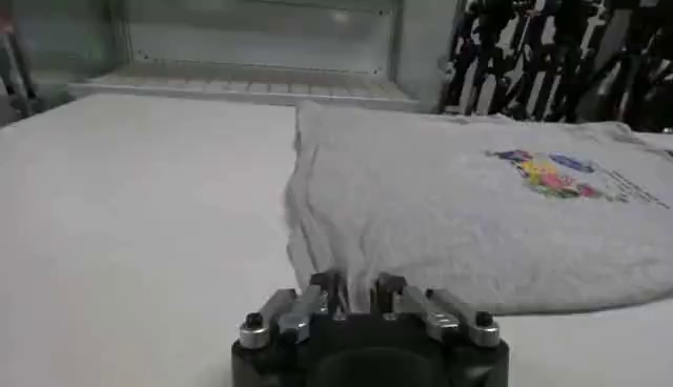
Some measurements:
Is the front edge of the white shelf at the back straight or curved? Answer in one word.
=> Straight
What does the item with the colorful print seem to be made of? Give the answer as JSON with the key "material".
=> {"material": "fabric"}
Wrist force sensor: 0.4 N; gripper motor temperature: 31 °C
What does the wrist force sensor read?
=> It reads 0.4 N.
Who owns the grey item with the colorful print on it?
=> The photo can't show who owns it.
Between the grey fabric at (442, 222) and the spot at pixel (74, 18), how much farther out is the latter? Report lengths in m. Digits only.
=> 0.603
